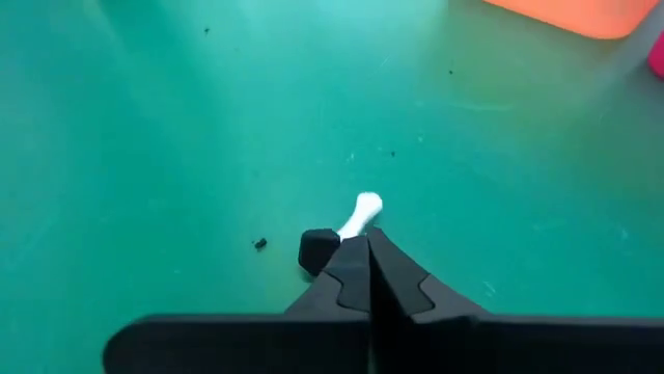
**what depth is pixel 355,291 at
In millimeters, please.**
Close to 66 mm.

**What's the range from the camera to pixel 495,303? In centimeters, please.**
Approximately 10.2 cm.

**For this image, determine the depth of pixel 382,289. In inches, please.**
Looks like 3.0 in.

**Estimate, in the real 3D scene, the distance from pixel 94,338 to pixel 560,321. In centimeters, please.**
Close to 11.0 cm.

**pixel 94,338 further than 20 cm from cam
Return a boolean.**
False

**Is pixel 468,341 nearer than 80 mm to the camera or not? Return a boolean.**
True

